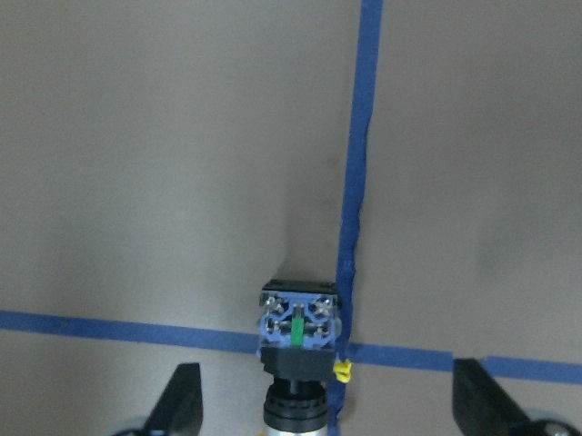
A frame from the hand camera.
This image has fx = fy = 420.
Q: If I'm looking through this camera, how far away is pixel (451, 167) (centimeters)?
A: 20
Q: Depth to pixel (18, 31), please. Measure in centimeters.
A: 21
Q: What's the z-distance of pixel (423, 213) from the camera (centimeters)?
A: 20
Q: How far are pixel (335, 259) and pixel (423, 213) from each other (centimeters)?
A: 5
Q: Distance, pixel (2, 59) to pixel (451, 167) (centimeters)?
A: 23
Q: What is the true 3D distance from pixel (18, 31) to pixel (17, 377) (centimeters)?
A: 18
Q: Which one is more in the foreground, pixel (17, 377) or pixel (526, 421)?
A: pixel (526, 421)
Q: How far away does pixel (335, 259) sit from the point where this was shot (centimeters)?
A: 20
